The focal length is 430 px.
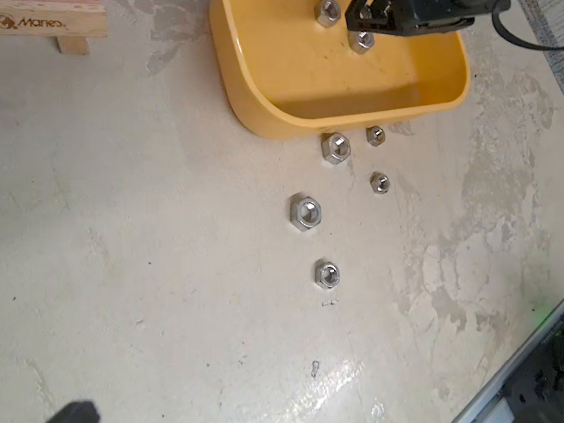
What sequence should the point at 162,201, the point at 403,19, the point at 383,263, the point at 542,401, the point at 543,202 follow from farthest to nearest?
1. the point at 543,202
2. the point at 542,401
3. the point at 383,263
4. the point at 162,201
5. the point at 403,19

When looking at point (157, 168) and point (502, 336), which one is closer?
point (157, 168)

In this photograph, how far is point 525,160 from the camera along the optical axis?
1.686ft

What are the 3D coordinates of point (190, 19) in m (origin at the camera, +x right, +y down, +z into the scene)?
(-0.076, -0.153, 0.364)

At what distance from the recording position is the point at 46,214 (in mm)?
296

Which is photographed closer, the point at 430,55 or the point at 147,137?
the point at 147,137

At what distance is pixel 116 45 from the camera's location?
33.5cm

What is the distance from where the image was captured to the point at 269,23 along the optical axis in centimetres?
39.0

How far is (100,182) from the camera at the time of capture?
1.026 ft

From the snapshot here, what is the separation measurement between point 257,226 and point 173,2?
18.9 cm

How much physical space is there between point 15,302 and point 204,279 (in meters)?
0.116

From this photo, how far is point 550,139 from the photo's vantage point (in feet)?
1.785

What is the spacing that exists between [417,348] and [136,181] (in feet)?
0.898

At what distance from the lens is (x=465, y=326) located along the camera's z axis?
421 mm

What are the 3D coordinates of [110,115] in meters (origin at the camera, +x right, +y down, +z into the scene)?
(-0.124, -0.067, 0.323)

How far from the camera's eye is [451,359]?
1.334 feet

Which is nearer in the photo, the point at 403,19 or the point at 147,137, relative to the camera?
the point at 403,19

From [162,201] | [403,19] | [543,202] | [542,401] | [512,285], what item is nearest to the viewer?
[403,19]

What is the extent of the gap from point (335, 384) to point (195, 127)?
0.222 m

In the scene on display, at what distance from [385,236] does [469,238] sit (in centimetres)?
10.9

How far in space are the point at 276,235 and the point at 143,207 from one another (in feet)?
0.341

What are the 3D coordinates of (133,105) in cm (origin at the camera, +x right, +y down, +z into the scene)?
(-11.1, -7.6, 33.2)

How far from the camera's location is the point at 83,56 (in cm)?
32.4
